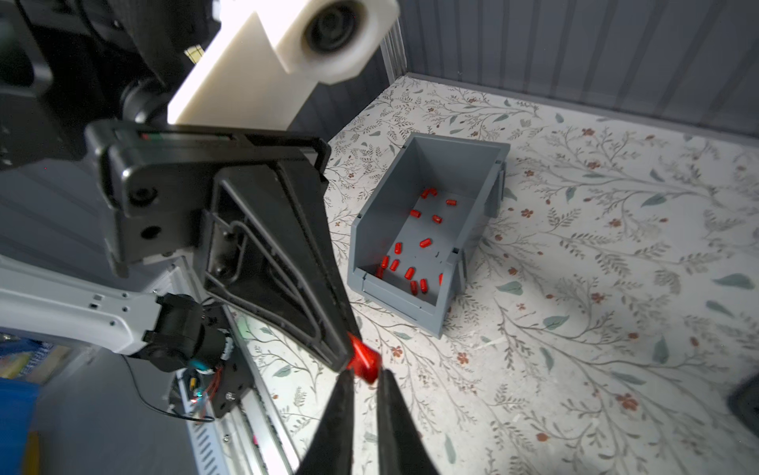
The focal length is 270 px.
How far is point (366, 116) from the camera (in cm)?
72.9
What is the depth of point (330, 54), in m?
0.082
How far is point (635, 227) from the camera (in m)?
0.363
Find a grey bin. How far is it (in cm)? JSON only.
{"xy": [454, 165], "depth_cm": 43.6}
